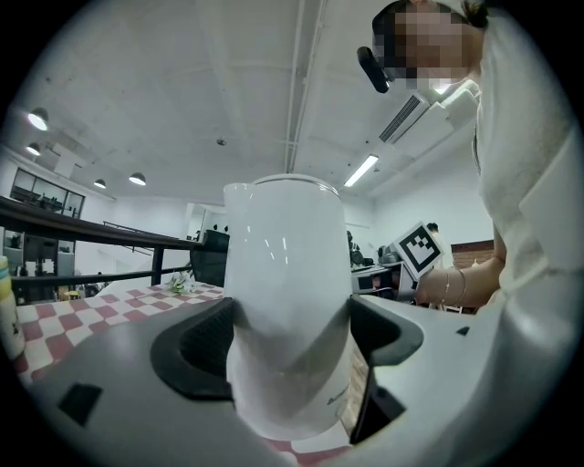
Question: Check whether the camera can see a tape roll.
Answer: no

